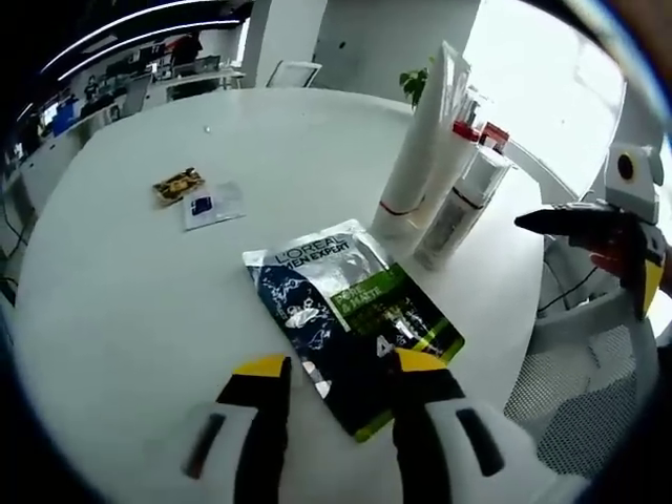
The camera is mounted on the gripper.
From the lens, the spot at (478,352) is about 153 millimetres away.
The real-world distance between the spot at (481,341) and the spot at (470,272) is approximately 85 millimetres.
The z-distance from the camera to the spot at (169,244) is 158 millimetres.
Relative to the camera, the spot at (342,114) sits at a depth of 554 millimetres.
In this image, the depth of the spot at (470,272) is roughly 219 millimetres.
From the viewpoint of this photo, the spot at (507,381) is 134 millimetres away.
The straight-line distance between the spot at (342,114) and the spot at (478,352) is 638 millimetres.
